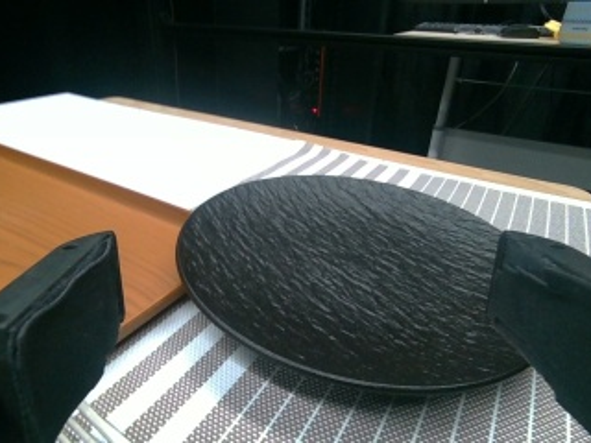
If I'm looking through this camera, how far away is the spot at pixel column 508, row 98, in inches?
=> 63.9 in
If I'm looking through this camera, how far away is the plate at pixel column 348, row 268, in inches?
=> 9.7 in
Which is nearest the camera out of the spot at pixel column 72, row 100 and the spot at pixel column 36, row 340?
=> The spot at pixel column 36, row 340
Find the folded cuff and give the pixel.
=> No folded cuff in view, so I can't say.
